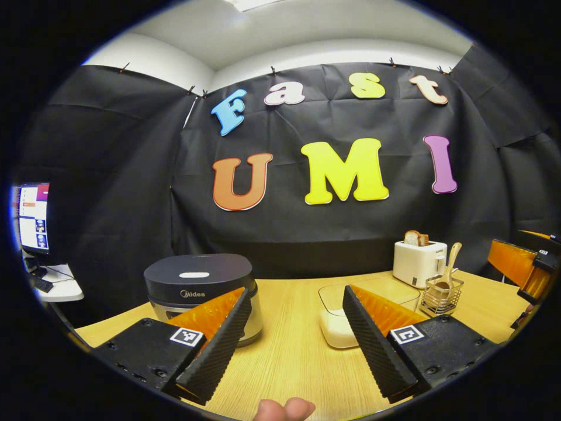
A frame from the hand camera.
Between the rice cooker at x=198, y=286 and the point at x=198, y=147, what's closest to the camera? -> the rice cooker at x=198, y=286
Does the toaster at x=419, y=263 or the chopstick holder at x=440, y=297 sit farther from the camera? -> The toaster is farther.
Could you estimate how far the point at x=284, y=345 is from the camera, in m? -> That's 0.266 meters.
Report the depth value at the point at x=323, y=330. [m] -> Its depth is about 0.287 meters.
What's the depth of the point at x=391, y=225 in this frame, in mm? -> I'd say 600 millimeters.
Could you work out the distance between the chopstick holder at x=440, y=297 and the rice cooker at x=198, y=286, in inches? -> 17.4 inches
